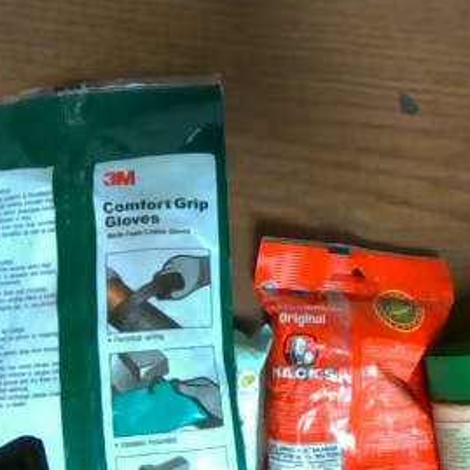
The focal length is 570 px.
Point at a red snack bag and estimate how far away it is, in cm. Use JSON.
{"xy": [353, 390], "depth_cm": 29.0}
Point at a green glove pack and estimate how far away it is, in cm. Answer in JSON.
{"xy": [100, 320], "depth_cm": 26.7}
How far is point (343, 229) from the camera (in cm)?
33.5
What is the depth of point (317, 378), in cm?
28.8
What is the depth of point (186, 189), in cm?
27.8
